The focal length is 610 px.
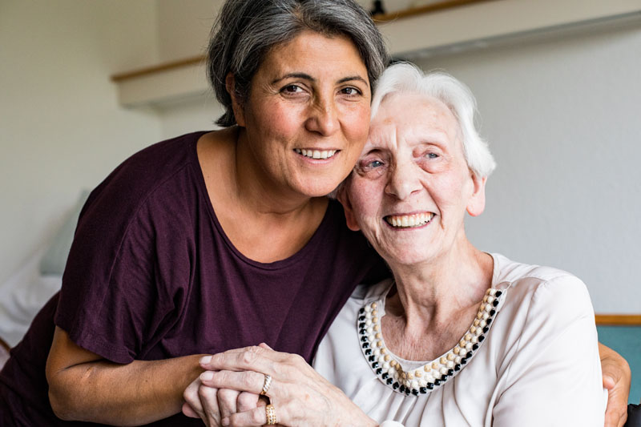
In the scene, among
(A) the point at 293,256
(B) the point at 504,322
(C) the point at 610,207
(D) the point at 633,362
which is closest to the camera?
(B) the point at 504,322

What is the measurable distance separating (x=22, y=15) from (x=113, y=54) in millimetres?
729

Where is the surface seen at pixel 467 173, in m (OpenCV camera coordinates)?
(0.36, -0.10, 1.49)

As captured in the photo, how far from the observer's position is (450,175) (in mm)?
1437

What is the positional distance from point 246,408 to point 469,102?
0.89m

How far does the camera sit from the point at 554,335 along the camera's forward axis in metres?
1.23

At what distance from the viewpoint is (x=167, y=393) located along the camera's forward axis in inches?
51.7

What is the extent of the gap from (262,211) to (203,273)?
23cm

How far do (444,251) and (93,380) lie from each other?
85 centimetres

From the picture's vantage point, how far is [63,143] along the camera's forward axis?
4.14 meters

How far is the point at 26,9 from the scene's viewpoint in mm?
3867

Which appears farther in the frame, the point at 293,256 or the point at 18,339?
the point at 18,339

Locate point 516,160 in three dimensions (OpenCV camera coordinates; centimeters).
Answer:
(99, -27, 308)

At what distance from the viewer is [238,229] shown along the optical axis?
1.52 meters

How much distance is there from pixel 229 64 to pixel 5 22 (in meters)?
2.95

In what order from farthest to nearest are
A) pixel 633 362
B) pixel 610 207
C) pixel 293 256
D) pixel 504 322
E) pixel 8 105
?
1. pixel 8 105
2. pixel 610 207
3. pixel 633 362
4. pixel 293 256
5. pixel 504 322

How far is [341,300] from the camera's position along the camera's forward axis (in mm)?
1664

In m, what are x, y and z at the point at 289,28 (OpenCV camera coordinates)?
(-0.07, -0.41, 1.35)

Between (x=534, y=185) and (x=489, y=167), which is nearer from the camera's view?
(x=489, y=167)

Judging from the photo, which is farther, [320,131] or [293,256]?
[293,256]

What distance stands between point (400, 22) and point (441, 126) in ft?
5.79

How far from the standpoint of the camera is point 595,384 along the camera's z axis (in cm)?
121

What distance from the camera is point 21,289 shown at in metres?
3.58
